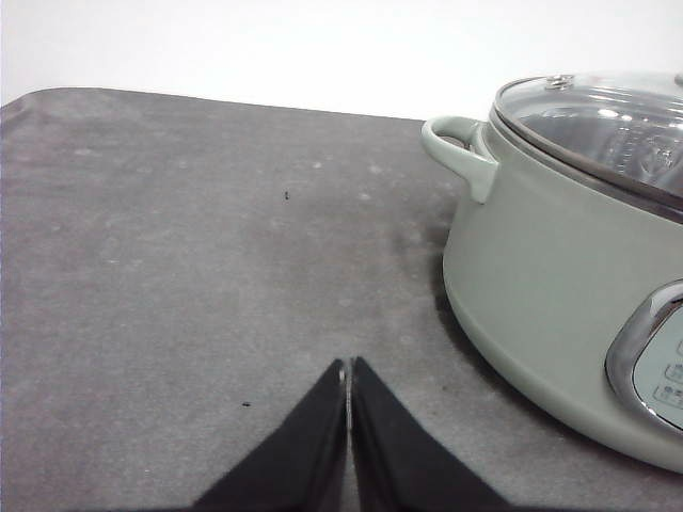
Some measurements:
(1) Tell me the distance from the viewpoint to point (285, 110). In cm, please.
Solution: Its depth is about 70.8 cm.
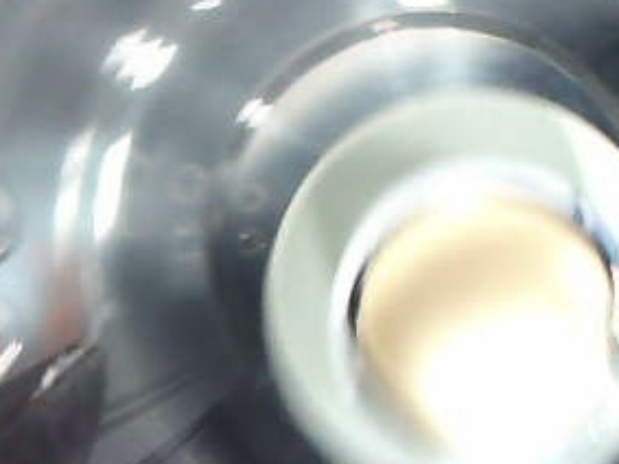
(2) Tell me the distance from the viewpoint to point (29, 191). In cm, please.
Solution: Its depth is about 22.9 cm.
